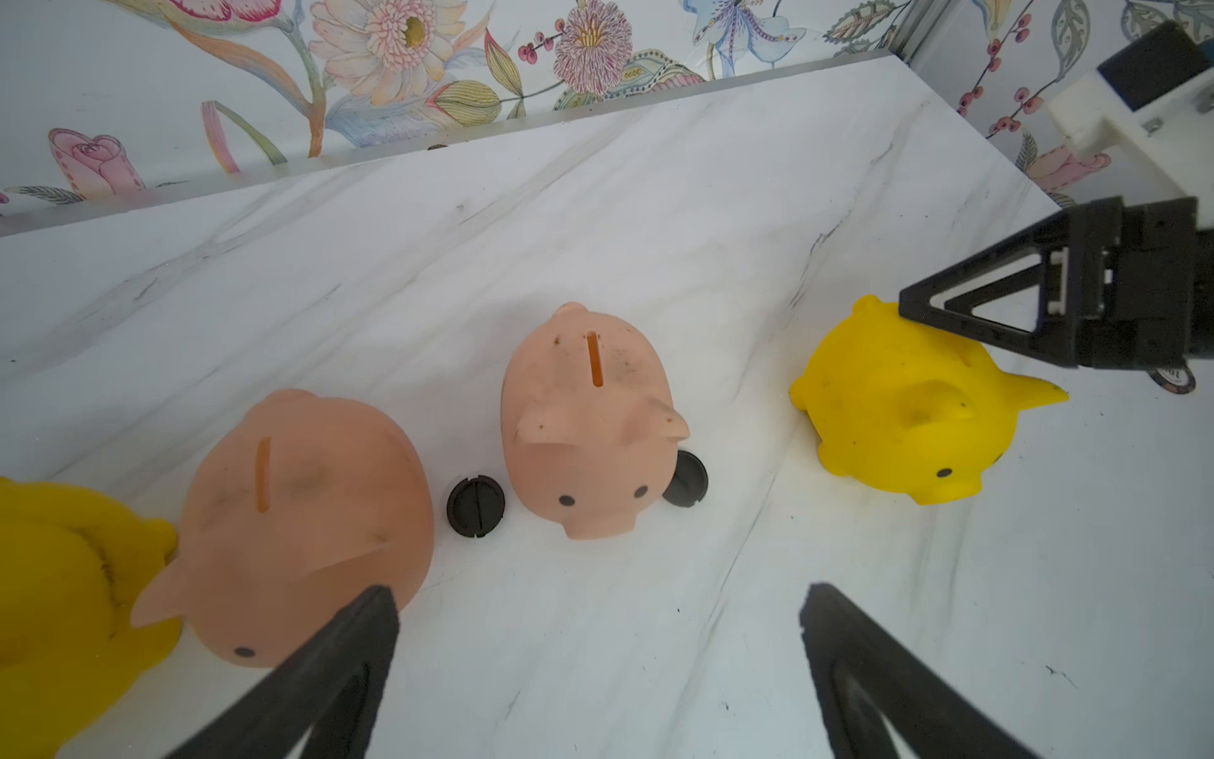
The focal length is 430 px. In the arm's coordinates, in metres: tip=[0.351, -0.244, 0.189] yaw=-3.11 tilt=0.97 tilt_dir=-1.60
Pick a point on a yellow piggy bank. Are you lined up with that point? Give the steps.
Yellow piggy bank: pixel (912, 404)
Where the gripper would land if lowered vertically: (574, 613)
Gap right in the image ≈ 0.175 m
Gap up in the image ≈ 0.092 m
Image right, in the arm's axes = (cos(yaw), sin(yaw)) = (cos(-3.11), sin(-3.11)) = (-1.000, -0.032)
Image up, in the arm's axes = (-sin(yaw), cos(yaw)) = (0.032, -1.000)
Move = gap right × image right + gap up × image up = 0.175 × (-1.000, -0.032) + 0.092 × (0.032, -1.000) = (-0.172, -0.098) m
New position = tip + move = (0.351, -0.244) + (-0.172, -0.098) = (0.179, -0.342) m
Length of the move = √((-0.172)² + (-0.098)²) = 0.198 m
Lined up (within 0.02 m)? 0.198 ≥ 0.02, so no
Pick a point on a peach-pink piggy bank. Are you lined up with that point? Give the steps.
Peach-pink piggy bank: pixel (305, 517)
Where the gripper would land if lowered vertically: (574, 613)
Gap right in the image ≈ -0.111 m
Gap up in the image ≈ 0.032 m
Image right, in the arm's axes = (cos(yaw), sin(yaw)) = (cos(-3.11), sin(-3.11)) = (-1.000, -0.032)
Image up, in the arm's axes = (-sin(yaw), cos(yaw)) = (0.032, -1.000)
Move = gap right × image right + gap up × image up = -0.111 × (-1.000, -0.032) + 0.032 × (0.032, -1.000) = (0.112, -0.028) m
New position = tip + move = (0.351, -0.244) + (0.112, -0.028) = (0.463, -0.272) m
Length of the move = √(0.112² + (-0.028)²) = 0.115 m
Lined up (within 0.02 m)? 0.115 ≥ 0.02, so no
